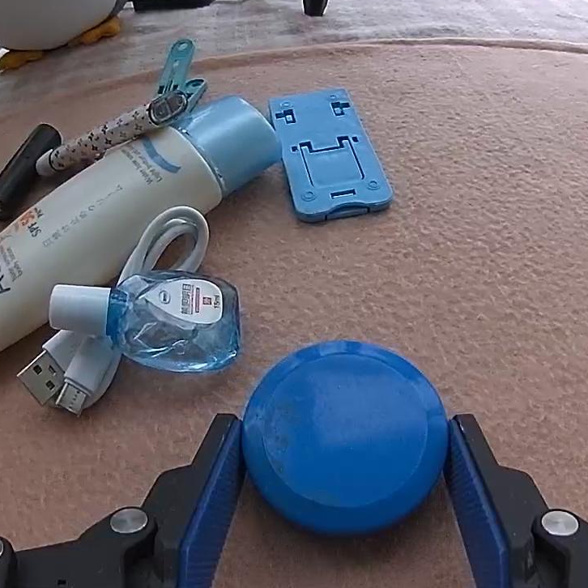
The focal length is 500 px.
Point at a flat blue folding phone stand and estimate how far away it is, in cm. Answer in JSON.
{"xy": [333, 156], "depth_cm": 19.3}
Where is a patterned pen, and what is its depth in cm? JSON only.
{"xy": [114, 132], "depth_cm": 16.7}
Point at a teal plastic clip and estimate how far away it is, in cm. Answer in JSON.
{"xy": [179, 75], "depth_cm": 21.2}
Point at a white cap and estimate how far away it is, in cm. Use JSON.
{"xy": [80, 309], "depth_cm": 12.5}
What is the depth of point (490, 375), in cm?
14.2
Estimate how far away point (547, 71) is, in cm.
25.3
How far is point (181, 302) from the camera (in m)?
0.14
